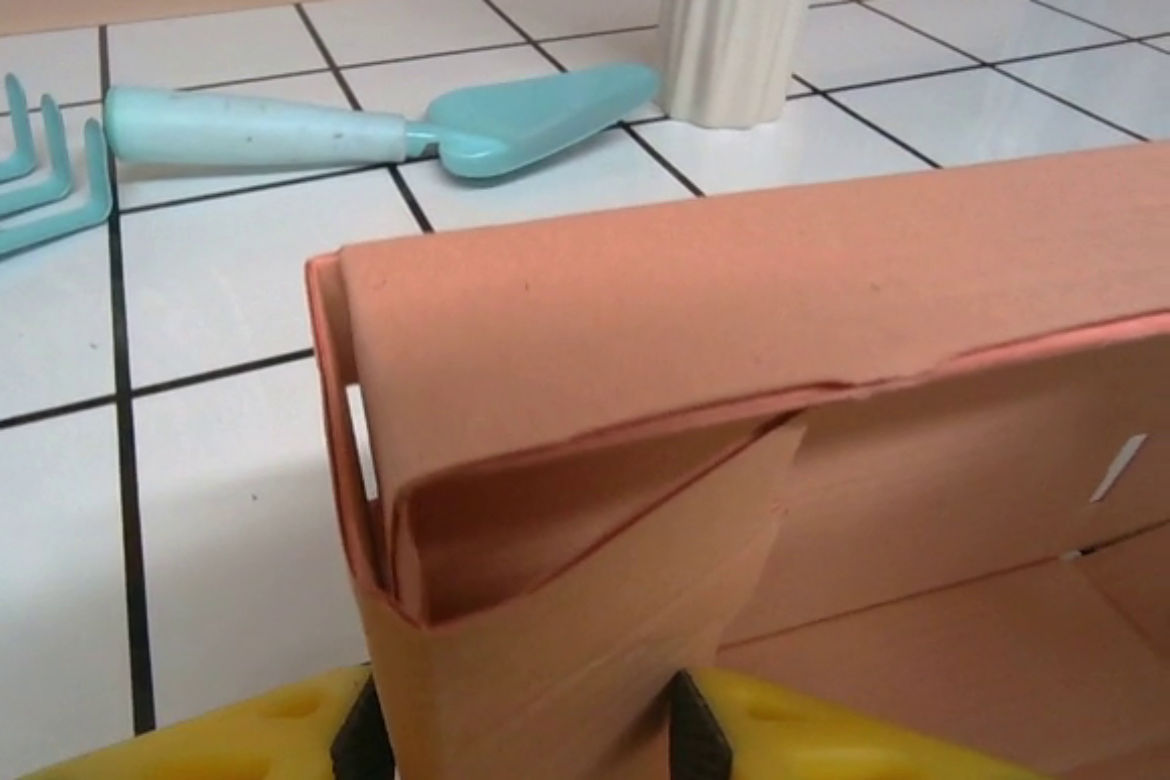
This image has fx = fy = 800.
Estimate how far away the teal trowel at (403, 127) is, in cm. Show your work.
True size ≈ 18.0 cm
Edge pixels: (110, 141), (621, 118)
Apparent size = √((621 - 110)² + (141 - 118)²) = 512 px
Distance from the camera = focal length × true size / apparent size = 800 × 18.0 / 512 = 28.1 cm
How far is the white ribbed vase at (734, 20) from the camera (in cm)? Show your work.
True size ≈ 5.3 cm
Edge pixels: (664, 8), (799, 32)
Apparent size = √((799 - 664)² + (32 - 8)²) = 137 px
Distance from the camera = focal length × true size / apparent size = 800 × 5.3 / 137 = 30.9 cm
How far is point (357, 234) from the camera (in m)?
0.268
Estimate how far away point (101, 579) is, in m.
0.170
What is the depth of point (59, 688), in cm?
15.2
